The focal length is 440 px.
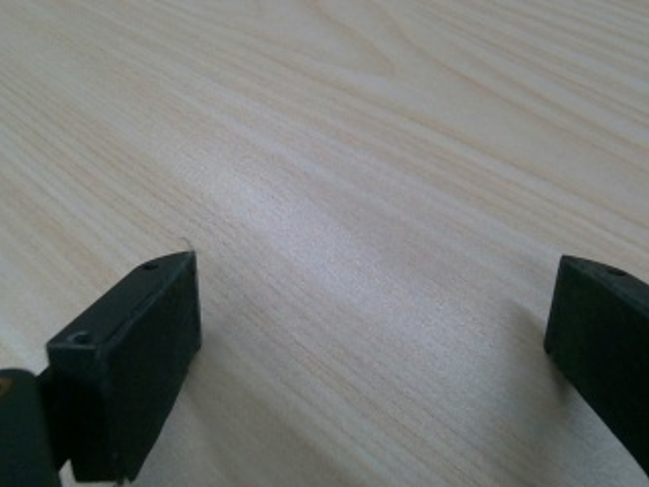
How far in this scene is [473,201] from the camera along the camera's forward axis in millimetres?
121

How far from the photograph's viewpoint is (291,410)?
9.6 cm

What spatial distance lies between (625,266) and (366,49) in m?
0.104

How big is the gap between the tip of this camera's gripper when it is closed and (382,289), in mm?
7

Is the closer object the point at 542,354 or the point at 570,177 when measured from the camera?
the point at 542,354

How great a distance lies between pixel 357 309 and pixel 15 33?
0.158 metres

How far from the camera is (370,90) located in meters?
0.142

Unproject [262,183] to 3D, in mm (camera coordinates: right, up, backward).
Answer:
(-17, 17, -125)

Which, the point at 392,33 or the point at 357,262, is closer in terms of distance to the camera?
the point at 357,262

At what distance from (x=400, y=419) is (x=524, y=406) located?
0.027m

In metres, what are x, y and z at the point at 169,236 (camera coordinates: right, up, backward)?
(-0.041, 0.002, -0.117)

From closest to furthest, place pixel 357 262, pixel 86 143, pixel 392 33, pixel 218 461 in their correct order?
pixel 218 461 → pixel 357 262 → pixel 86 143 → pixel 392 33

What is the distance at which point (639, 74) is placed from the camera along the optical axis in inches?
5.67

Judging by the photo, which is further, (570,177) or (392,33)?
(392,33)

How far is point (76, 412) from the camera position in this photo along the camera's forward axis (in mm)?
56

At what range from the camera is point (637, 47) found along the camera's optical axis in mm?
150

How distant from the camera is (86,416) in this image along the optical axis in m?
0.056

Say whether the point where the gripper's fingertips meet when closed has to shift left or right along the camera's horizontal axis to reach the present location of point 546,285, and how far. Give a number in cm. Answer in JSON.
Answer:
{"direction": "right", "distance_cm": 4.5}

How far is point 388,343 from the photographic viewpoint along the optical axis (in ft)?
0.335

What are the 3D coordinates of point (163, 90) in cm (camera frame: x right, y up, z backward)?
(-5.2, 5.0, -14.3)

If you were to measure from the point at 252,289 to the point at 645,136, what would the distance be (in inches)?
4.92

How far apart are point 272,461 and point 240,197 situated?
0.067 meters

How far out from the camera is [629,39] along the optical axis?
0.501 ft

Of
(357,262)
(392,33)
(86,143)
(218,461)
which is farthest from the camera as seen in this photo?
(392,33)

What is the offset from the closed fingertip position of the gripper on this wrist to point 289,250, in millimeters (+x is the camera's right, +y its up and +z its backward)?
(-19, 5, -2)

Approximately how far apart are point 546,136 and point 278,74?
8.7 cm

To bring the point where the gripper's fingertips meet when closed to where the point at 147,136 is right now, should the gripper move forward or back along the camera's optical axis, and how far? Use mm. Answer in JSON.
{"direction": "forward", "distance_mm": 21}
